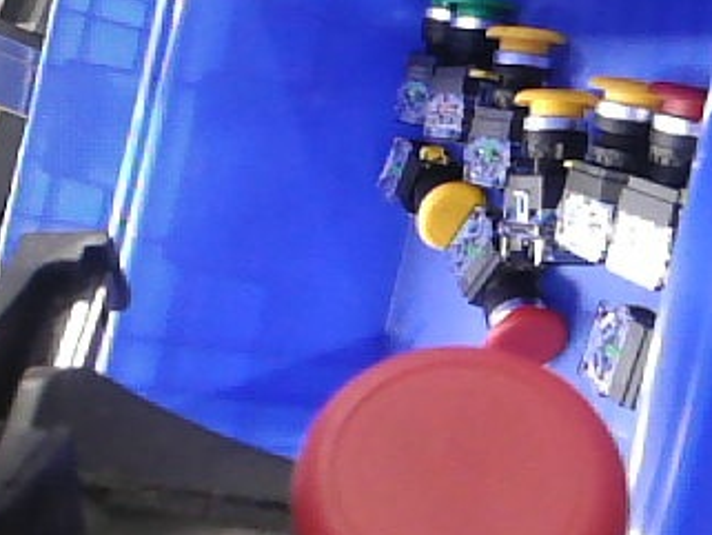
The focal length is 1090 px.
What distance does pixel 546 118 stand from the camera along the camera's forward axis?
462 mm

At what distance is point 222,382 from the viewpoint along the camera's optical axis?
610 millimetres

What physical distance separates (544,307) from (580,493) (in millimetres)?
372

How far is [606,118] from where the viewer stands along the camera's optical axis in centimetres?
43.0

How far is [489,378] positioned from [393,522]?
0.021m

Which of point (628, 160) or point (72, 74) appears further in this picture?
point (72, 74)

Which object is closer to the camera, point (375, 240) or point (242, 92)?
point (242, 92)

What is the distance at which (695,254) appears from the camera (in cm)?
20.8

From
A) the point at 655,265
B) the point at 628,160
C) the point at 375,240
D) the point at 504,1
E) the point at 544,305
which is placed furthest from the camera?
the point at 375,240

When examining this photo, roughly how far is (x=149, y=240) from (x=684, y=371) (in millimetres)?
417

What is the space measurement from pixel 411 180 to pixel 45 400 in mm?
406

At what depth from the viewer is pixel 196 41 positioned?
568 mm

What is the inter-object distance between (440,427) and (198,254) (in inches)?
19.07

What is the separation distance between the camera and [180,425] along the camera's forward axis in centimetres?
19.3

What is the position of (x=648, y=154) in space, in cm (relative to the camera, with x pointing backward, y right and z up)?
(-41.8, 11.3, 4.4)

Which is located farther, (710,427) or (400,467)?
(710,427)

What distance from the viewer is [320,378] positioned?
626mm

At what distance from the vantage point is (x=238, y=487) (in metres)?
0.183

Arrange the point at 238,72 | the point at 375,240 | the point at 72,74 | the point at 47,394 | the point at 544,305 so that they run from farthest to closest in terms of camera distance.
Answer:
the point at 72,74 > the point at 375,240 > the point at 238,72 > the point at 544,305 > the point at 47,394

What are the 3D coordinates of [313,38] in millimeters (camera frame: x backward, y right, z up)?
(-589, -23, 124)

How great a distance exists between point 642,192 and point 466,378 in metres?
0.302

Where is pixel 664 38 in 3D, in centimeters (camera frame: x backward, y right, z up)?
(-44.2, 12.7, 9.4)

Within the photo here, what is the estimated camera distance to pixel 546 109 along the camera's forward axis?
0.462 metres
